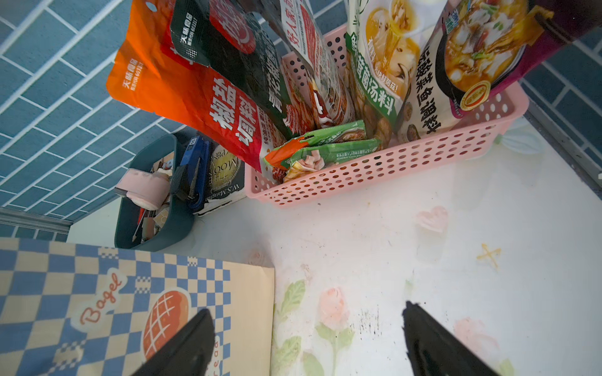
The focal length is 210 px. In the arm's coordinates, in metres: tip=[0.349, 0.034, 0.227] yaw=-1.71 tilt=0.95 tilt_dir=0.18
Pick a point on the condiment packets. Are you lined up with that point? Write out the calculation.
Condiment packets: pixel (182, 87)
Spot straight below the gripper: (372, 304)
Error right in the picture ≈ -0.126 m
Error up in the picture ≈ 0.177 m
Picture right, in the arm's axes = (cos(yaw), sin(yaw)) = (cos(-1.71), sin(-1.71)) = (-0.139, -0.990)
Picture up, in the arm's axes = (-sin(yaw), cos(yaw)) = (0.990, -0.139)
Move = error right × picture right + error up × picture up = -0.126 × (-0.139, -0.990) + 0.177 × (0.990, -0.139) = (0.193, 0.100) m
Goal = tip + move = (0.349, 0.034) + (0.193, 0.100) = (0.542, 0.134) m
Length of the move = √(0.193² + 0.100²) = 0.217 m
Lined up (within 0.02 m)? 0.217 ≥ 0.02, so no
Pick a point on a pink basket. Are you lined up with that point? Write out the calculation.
Pink basket: pixel (390, 169)
Spot straight below the gripper: (372, 304)
Error right in the picture ≈ 0.047 m
Error up in the picture ≈ 0.160 m
Picture right, in the arm's axes = (cos(yaw), sin(yaw)) = (cos(-1.71), sin(-1.71)) = (-0.139, -0.990)
Picture up, in the arm's axes = (-sin(yaw), cos(yaw)) = (0.990, -0.139)
Move = error right × picture right + error up × picture up = 0.047 × (-0.139, -0.990) + 0.160 × (0.990, -0.139) = (0.152, -0.069) m
Goal = tip + move = (0.349, 0.034) + (0.152, -0.069) = (0.501, -0.035) m
Length of the move = √(0.152² + (-0.069)²) = 0.167 m
Lined up (within 0.02 m)? 0.167 ≥ 0.02, so no
